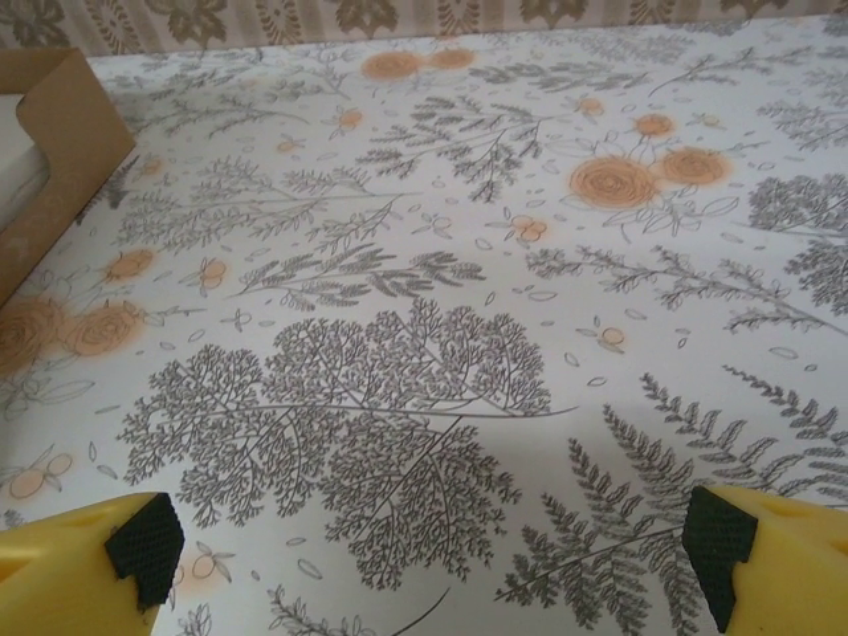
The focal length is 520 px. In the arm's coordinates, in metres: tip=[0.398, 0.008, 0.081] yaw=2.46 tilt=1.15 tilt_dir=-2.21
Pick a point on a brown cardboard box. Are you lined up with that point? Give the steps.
Brown cardboard box: at (66, 133)
Where the gripper would land, going straight down: (455, 600)
Offset right in the image ≈ -0.187 m
Offset up in the image ≈ 0.211 m
Image right, in the arm's axes = (cos(yaw), sin(yaw)) = (cos(2.46), sin(2.46)) = (-0.777, 0.630)
Image up, in the arm's axes = (-sin(yaw), cos(yaw)) = (-0.630, -0.777)
Move = offset right × image right + offset up × image up = -0.187 × (-0.777, 0.630) + 0.211 × (-0.630, -0.777) = (0.012, -0.282) m
Goal = tip + move = (0.398, 0.008) + (0.012, -0.282) = (0.410, -0.274) m
Distance to move = √(0.012² + (-0.282)²) = 0.282 m
Lined up (within 0.02 m)? 0.282 ≥ 0.02, so no
